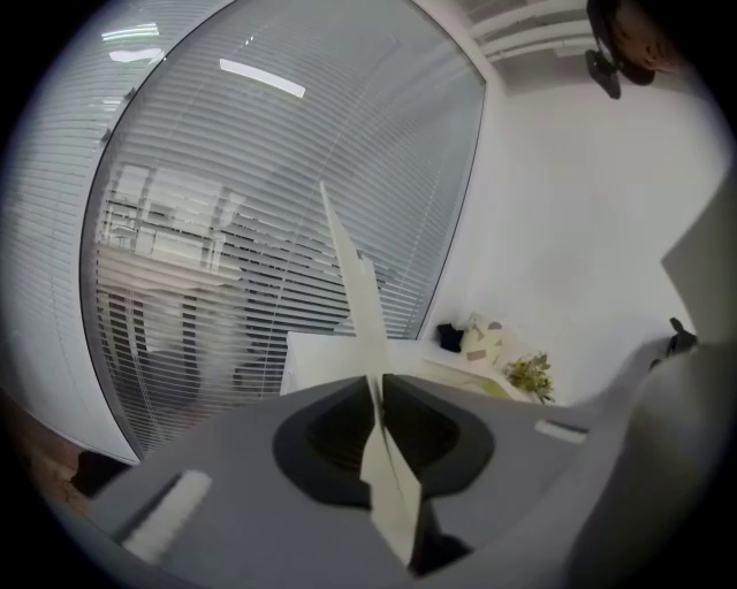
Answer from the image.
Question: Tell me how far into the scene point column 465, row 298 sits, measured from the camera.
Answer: About 0.788m.

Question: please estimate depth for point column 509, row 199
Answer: About 0.698m.

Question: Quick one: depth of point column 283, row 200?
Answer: About 0.355m.

